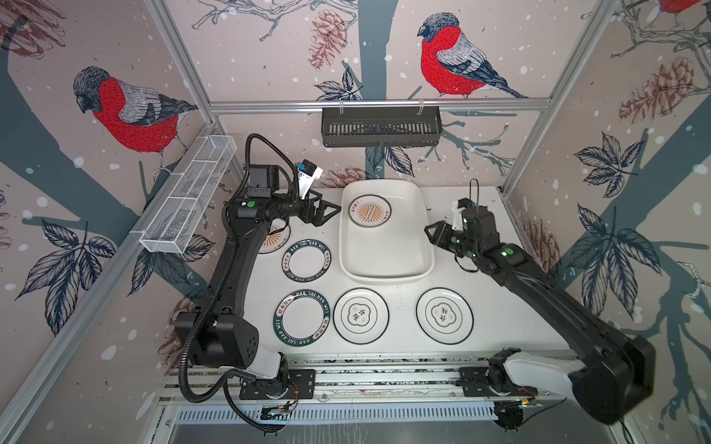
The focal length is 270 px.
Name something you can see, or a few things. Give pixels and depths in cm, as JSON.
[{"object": "black hanging wire basket", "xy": [342, 127], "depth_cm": 95.6}, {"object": "horizontal aluminium frame bar", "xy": [218, 107], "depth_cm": 93.5}]
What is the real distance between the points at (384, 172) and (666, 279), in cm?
90.1
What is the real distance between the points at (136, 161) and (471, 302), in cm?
105.4
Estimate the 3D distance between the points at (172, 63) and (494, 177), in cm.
127.3
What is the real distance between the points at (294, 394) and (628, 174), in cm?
102.6
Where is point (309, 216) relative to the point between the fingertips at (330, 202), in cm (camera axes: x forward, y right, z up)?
-8.9, -4.1, -4.0
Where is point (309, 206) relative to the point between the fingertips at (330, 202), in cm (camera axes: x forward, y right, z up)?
-10.2, -3.9, -1.5
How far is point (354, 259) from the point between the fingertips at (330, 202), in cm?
32.1
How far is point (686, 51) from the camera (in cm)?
54.0
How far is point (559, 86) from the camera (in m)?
0.886
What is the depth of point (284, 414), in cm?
71.5
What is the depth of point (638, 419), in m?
0.697
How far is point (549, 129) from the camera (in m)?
0.992
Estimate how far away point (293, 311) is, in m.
0.885
